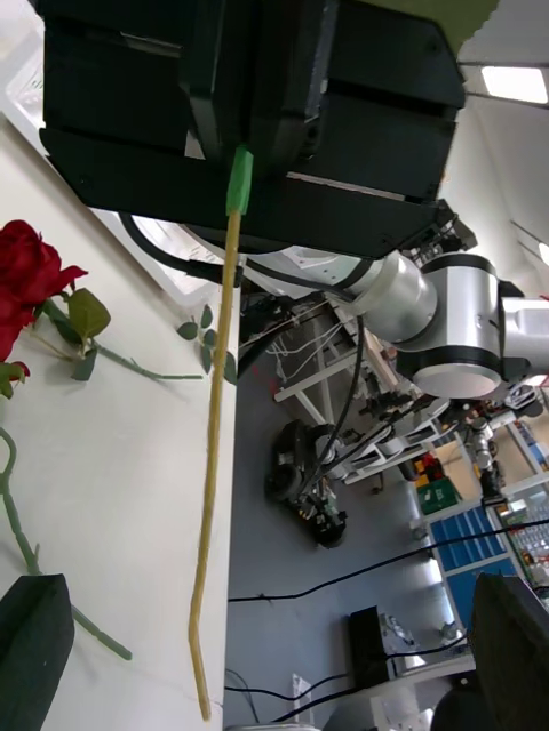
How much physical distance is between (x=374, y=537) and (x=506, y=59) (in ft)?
13.745

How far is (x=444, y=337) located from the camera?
408 mm

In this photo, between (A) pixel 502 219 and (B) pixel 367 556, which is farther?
(A) pixel 502 219

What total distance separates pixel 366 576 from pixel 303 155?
3173 mm

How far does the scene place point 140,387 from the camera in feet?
1.757

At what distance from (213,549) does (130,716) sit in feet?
0.624

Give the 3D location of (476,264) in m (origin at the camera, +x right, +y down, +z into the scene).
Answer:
(0.198, -0.098, 0.432)

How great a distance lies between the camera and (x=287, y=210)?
0.129 m

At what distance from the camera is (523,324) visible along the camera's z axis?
421 millimetres

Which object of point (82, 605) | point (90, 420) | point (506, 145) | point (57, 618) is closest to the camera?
point (57, 618)

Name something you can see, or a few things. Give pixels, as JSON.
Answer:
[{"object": "tan stem", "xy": [217, 400]}]

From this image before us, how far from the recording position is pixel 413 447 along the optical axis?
2.659 metres

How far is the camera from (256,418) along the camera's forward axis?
260.4 cm

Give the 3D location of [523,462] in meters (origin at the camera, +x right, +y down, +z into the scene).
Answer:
(2.657, 1.022, 4.710)

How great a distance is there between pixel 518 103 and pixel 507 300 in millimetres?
4630

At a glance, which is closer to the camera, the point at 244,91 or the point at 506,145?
the point at 244,91

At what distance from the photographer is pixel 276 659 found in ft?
5.719

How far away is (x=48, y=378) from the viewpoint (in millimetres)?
418
